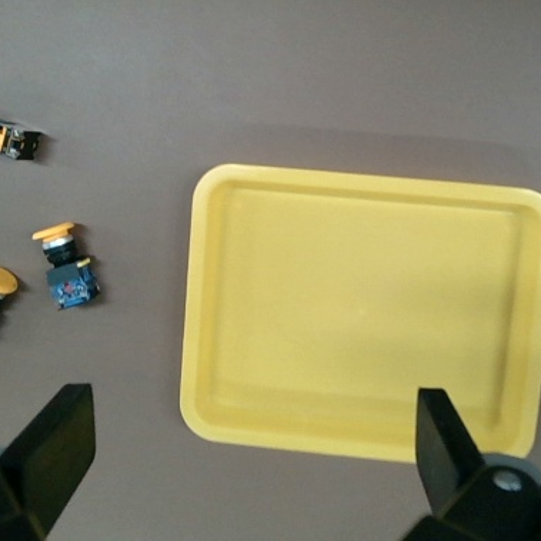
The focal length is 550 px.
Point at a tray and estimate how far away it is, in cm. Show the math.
Position in the image: (368, 307)
Edges: (355, 457), (380, 175)
Apparent size = √((380 − 355)² + (457 − 175)²) = 283 px
True size ≈ 26.5 cm
Depth = focal length × true size ÷ apparent size = 550 × 26.5 ÷ 283 = 51.5 cm
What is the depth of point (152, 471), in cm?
56.0
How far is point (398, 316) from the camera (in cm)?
53.2
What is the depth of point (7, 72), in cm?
53.5
